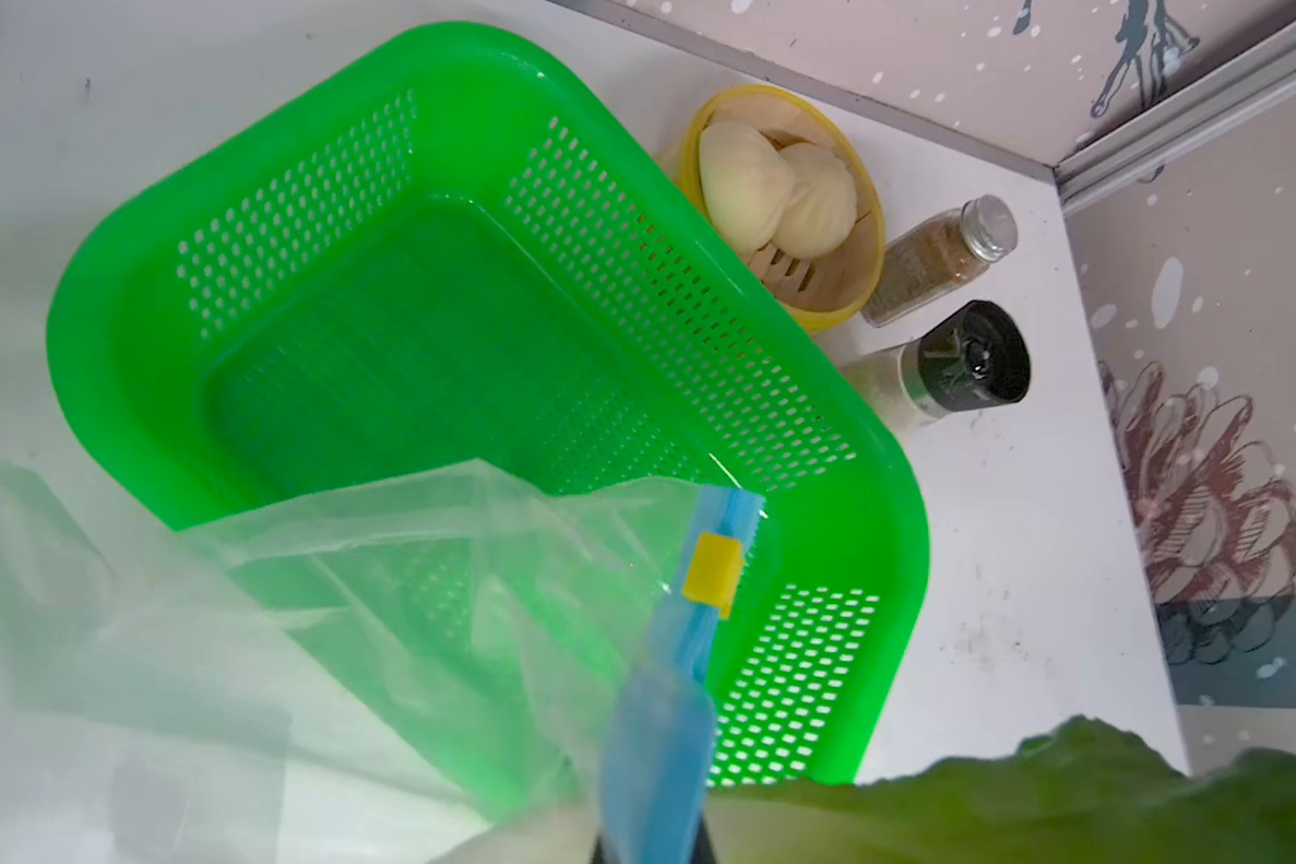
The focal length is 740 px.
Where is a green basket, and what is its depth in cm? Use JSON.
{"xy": [106, 366], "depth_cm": 25.4}
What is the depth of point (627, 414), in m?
0.45
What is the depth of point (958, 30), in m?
0.65
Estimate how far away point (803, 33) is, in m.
0.64
